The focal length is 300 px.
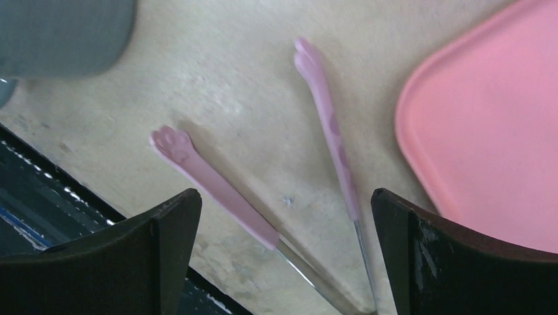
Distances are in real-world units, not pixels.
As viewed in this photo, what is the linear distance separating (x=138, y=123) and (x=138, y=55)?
0.135ft

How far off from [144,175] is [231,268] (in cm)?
9.0

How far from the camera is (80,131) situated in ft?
0.671

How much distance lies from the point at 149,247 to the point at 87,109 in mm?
144

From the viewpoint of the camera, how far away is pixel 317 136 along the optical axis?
0.166 m

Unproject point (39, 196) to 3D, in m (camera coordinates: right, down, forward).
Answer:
(-0.183, 0.030, 0.230)

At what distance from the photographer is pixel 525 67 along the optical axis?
13.0 cm

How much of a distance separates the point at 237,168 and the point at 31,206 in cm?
17.9

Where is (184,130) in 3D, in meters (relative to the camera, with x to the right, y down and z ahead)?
(-0.058, -0.017, 0.186)

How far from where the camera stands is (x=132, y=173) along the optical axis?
206 millimetres

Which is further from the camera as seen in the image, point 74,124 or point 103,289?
point 74,124

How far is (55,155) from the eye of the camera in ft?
0.711

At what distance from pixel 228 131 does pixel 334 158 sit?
6.4 centimetres

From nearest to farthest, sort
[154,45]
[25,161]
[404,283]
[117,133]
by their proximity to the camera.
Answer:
[404,283] → [154,45] → [117,133] → [25,161]

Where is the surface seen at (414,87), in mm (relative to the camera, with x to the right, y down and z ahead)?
(66, -34, 142)

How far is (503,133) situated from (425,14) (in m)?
0.069

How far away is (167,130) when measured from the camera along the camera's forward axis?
0.587 ft

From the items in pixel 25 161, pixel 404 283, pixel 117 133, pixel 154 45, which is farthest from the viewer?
pixel 25 161

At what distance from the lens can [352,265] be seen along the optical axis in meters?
0.189

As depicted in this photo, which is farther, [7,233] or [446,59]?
[7,233]

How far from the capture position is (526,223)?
0.152 m

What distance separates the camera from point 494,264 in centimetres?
6.0

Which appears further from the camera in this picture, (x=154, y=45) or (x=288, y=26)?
(x=154, y=45)
